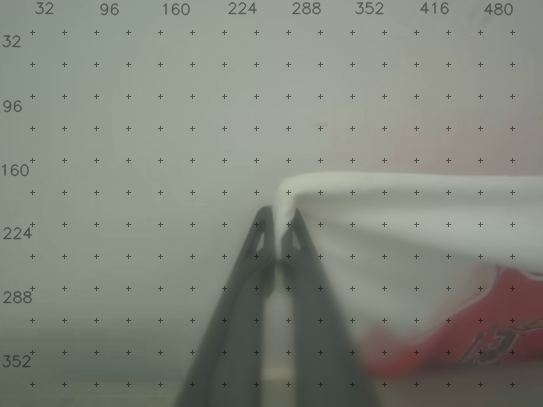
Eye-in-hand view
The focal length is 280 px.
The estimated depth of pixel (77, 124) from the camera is 24 cm.
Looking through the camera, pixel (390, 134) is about 23 cm away.
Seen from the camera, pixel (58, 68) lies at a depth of 22 cm.
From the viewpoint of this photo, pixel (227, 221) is 28 cm away.
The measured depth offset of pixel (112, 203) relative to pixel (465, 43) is 8 cm.
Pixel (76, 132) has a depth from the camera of 24 cm.
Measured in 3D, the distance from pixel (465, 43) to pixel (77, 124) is 32 cm.
